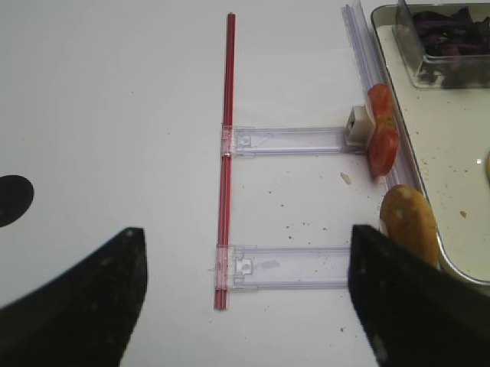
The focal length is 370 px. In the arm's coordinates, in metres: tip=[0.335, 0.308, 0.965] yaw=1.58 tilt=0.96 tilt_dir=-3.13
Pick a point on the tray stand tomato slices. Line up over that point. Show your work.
Tray stand tomato slices: at (382, 138)
Going straight down, the gripper lands at: (244, 348)
Error right in the image ≈ 0.129 m
Error up in the image ≈ 0.170 m
Image right, in the arm's axes = (cos(yaw), sin(yaw)) = (cos(1.58), sin(1.58)) = (-0.009, 1.000)
Image up, in the arm's axes = (-sin(yaw), cos(yaw)) = (-1.000, -0.009)
Move = error right × image right + error up × image up = 0.129 × (-0.009, 1.000) + 0.170 × (-1.000, -0.009) = (-0.171, 0.127) m
Goal = tip + move = (0.335, 0.308) + (-0.171, 0.127) = (0.164, 0.435) m
Distance to move = √((-0.171)² + 0.127²) = 0.213 m
Already lined up (within 0.02 m)? 0.213 ≥ 0.02, so no
